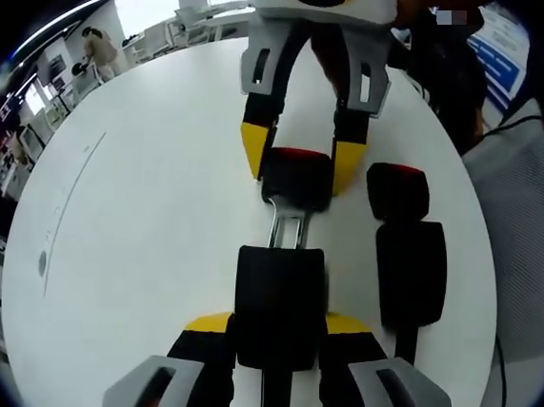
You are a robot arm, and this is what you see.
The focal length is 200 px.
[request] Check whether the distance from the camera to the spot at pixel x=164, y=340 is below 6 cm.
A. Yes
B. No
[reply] B
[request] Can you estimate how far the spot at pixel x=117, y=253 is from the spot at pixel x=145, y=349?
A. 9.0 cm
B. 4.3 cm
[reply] A
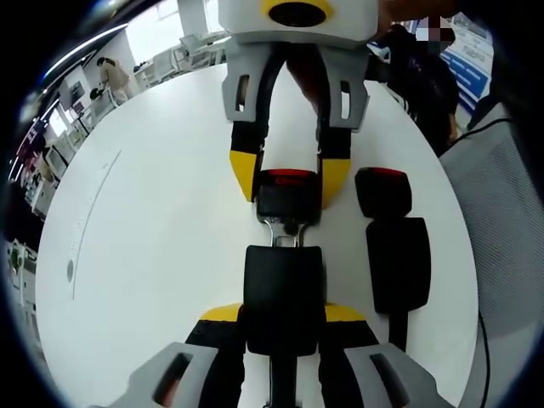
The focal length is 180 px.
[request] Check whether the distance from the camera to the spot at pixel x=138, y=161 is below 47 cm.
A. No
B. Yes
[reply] B
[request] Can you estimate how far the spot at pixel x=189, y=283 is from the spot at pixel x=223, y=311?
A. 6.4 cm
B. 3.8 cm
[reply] A
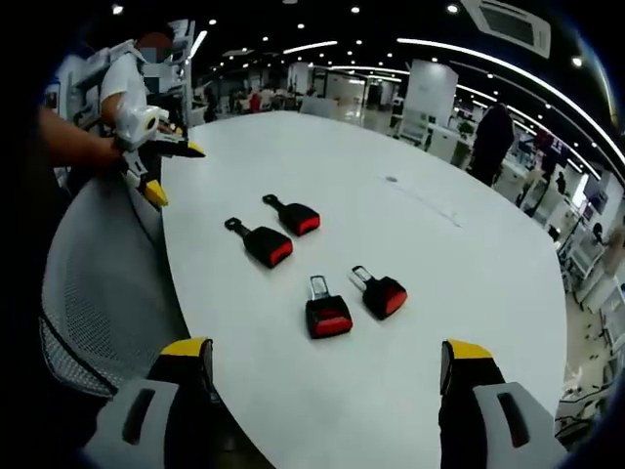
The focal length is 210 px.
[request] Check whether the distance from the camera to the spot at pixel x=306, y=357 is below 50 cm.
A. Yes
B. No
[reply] A
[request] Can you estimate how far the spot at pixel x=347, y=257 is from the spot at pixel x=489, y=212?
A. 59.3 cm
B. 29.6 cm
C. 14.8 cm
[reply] A
